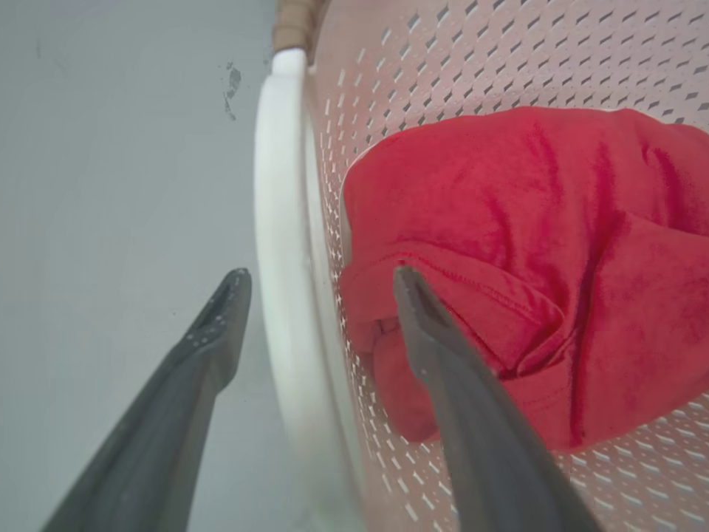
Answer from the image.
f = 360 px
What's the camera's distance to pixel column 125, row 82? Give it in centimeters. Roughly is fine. about 34cm
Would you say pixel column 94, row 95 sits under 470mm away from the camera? yes
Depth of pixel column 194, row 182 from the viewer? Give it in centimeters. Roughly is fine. about 32cm
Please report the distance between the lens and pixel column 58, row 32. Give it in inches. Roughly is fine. about 13in
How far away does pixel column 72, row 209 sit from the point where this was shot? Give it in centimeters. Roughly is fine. about 33cm
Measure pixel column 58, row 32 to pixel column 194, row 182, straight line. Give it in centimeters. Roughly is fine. about 23cm
